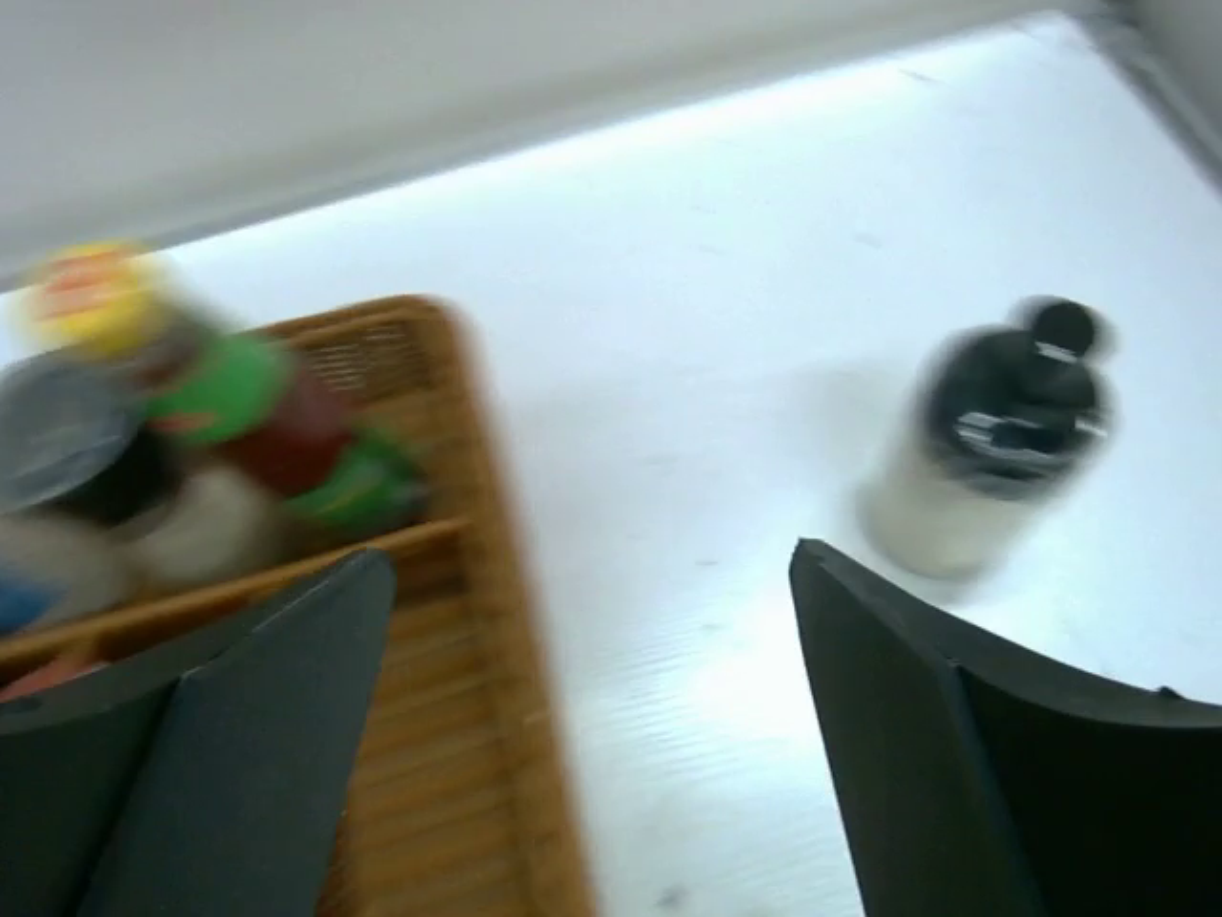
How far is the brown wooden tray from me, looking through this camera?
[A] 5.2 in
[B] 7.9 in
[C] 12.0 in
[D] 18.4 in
[C]
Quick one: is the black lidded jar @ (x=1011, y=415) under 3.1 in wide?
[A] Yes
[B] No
[A]
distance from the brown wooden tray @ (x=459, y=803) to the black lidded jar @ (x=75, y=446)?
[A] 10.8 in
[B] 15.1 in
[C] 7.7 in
[C]
